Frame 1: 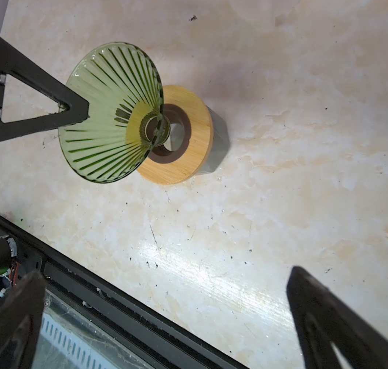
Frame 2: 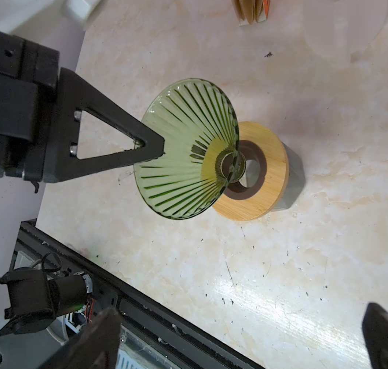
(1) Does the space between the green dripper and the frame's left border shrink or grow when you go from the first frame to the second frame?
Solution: grow
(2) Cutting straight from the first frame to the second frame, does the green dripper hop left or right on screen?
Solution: right
